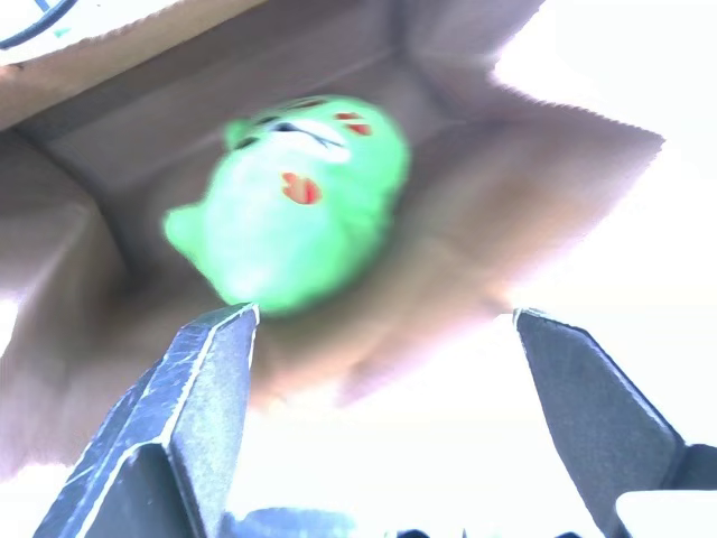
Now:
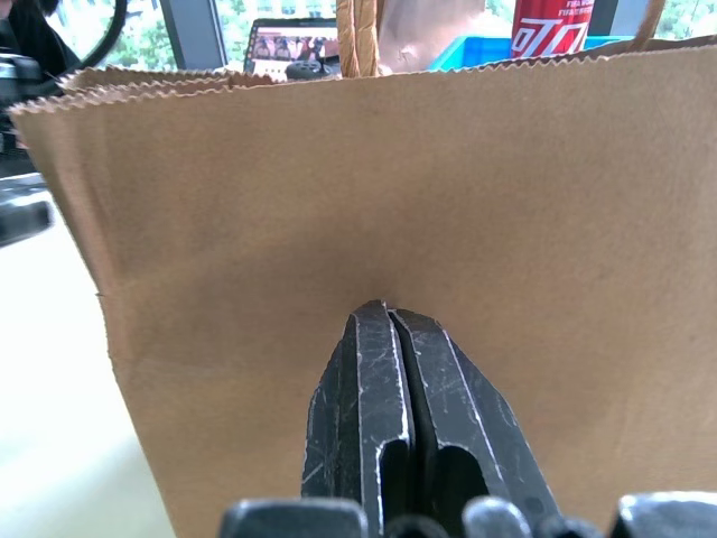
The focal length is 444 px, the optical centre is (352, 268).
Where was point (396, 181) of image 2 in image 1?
out of view
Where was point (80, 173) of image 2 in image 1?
out of view
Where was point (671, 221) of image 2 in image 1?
out of view
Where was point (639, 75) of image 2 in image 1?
out of view
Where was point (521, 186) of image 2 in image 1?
out of view
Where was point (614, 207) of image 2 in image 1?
out of view
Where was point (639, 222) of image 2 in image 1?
out of view
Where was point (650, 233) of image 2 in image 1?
out of view
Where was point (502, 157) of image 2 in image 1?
out of view
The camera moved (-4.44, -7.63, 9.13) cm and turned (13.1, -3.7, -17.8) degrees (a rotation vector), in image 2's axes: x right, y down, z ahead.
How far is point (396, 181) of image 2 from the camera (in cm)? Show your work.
Same point in image 1: out of view, so can't triangulate
Estimated depth ~ 9.4 cm
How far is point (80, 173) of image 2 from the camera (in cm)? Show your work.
Same point in image 1: out of view, so can't triangulate
Estimated depth ~ 8.5 cm
